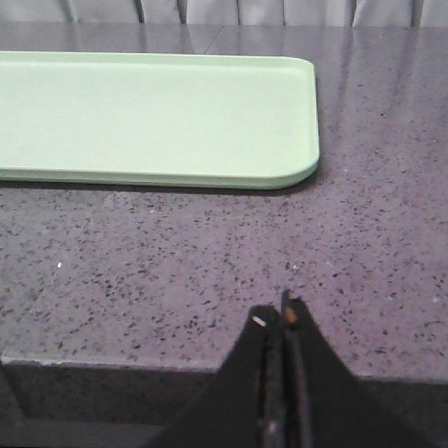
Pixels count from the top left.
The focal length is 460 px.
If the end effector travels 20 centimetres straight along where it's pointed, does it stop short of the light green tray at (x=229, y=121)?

yes

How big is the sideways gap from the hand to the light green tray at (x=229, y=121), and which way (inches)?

1.5 inches left

